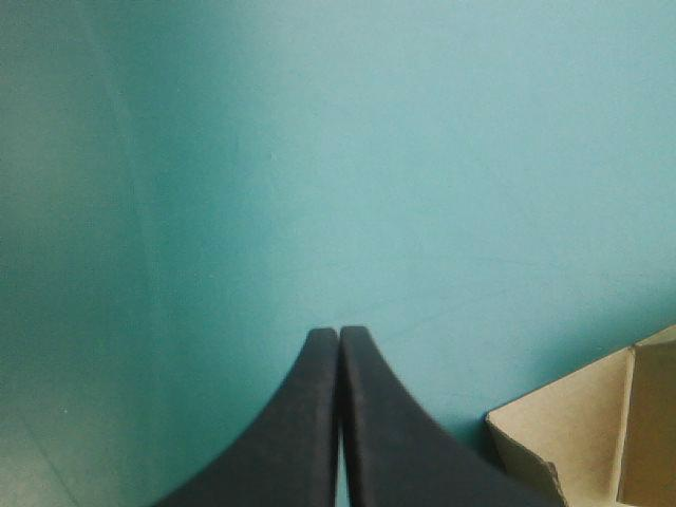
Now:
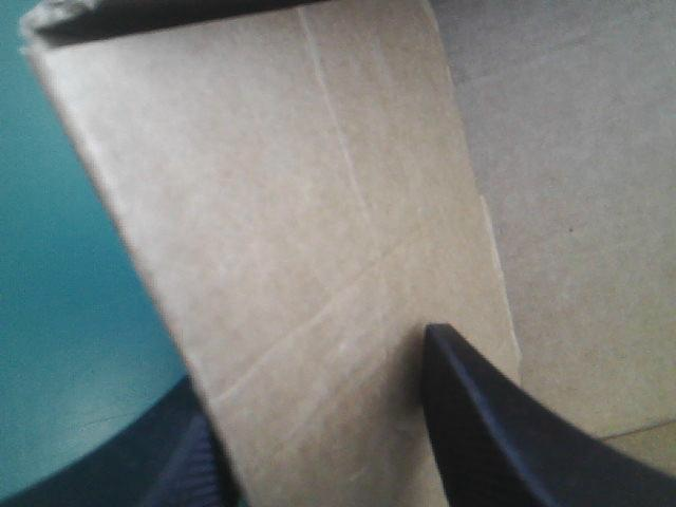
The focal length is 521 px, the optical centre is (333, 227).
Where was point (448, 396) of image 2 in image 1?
on the gripper
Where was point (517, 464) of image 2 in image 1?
on the gripper
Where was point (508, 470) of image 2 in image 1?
on the gripper
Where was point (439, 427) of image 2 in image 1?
on the gripper
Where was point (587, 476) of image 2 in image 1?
on the gripper
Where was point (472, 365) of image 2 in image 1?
on the gripper
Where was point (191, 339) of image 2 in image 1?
moved
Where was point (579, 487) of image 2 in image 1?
on the gripper
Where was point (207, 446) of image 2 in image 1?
on the gripper
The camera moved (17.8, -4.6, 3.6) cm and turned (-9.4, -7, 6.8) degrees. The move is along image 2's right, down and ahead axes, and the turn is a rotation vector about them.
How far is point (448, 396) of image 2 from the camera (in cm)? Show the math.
In image 1: it moves with the camera, so can't triangulate
Estimated depth ≈ 9.7 cm
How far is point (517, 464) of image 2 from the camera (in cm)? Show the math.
In image 1: it moves with the camera, so can't triangulate
Estimated depth ≈ 6.6 cm
